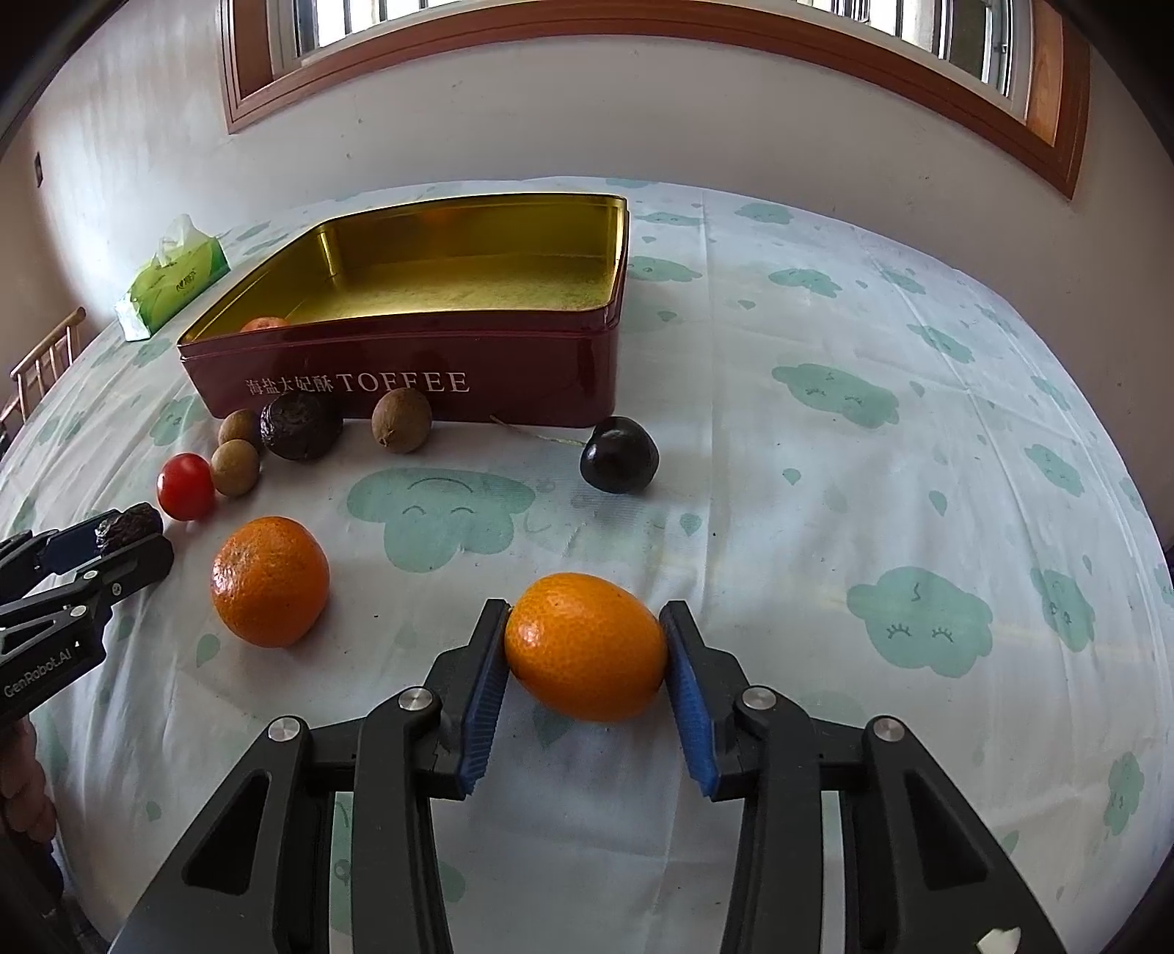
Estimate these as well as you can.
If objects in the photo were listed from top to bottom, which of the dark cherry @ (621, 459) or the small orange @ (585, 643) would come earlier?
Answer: The dark cherry.
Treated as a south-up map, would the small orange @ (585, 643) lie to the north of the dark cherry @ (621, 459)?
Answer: Yes.
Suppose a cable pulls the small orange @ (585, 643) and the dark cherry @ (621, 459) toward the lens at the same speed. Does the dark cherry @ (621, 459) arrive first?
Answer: No.
